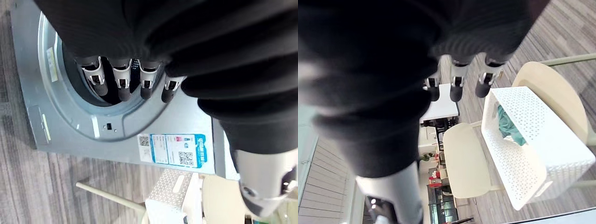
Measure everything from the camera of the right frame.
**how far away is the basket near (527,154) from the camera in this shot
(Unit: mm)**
642 millimeters

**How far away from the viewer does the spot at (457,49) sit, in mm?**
71 millimeters

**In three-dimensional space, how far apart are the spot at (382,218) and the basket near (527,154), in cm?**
68.7 centimeters

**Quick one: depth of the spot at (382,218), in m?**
0.063 meters

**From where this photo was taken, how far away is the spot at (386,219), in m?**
0.063 meters

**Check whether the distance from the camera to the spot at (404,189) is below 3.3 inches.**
yes

